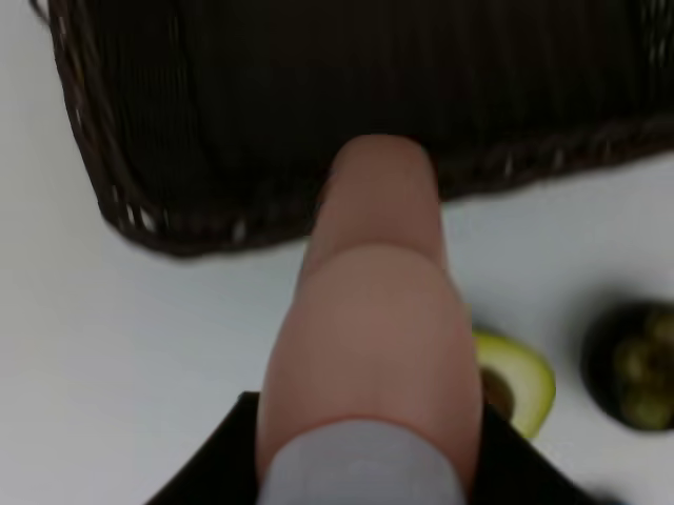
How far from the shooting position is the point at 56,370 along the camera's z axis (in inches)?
10.88

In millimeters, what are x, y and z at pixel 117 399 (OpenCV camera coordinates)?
(-97, 62, 277)

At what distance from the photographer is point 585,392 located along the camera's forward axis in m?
0.306

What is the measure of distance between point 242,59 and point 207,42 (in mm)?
18

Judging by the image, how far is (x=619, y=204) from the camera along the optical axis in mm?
292

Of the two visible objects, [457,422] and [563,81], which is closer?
[457,422]

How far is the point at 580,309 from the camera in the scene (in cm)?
29.3

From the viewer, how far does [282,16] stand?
312 mm

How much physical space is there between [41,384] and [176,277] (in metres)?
0.073

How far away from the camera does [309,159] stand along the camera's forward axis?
1.016 ft

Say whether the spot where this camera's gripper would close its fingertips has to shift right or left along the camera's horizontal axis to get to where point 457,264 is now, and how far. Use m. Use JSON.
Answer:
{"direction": "right", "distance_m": 0.049}

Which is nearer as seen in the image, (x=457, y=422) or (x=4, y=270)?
(x=457, y=422)

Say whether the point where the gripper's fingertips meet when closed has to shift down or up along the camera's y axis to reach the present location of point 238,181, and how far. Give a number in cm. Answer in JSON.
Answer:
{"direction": "up", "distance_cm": 6.6}

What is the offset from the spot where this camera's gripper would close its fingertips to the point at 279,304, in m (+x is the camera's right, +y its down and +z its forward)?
(-0.031, -0.009, 0.158)

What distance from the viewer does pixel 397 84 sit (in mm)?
314

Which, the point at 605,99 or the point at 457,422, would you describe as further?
the point at 605,99

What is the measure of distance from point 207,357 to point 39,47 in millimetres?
149

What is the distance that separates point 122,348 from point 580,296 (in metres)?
0.205

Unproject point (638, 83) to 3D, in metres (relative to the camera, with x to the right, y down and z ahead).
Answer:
(0.149, -0.087, 0.324)

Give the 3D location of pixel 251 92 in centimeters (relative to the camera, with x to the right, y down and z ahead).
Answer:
(-4.4, -7.9, 31.1)

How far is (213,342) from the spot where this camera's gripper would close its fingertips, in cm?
16.7

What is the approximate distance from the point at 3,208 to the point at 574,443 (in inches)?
10.94

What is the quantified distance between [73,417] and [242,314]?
0.276ft

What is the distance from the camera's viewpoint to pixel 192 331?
278mm

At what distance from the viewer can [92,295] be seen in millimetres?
276
